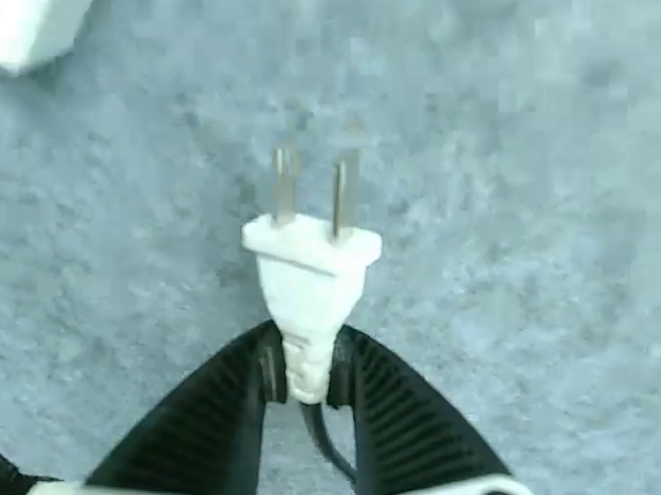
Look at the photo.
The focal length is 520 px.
From where the picture was taken, the surface at column 100, row 39 is about 11 cm away.
Relative to the camera, the surface at column 70, row 293 sits at a depth of 16 cm.
The surface at column 94, row 458 is at a depth of 20 cm.
Looking through the camera, the surface at column 338, row 61 is about 11 cm away.
The distance from the camera to the surface at column 618, row 384 is 16 cm.
The distance from the camera to the surface at column 292, row 477 is 20 cm.
Relative to the camera, the surface at column 447, row 90 sits at a depth of 11 cm.
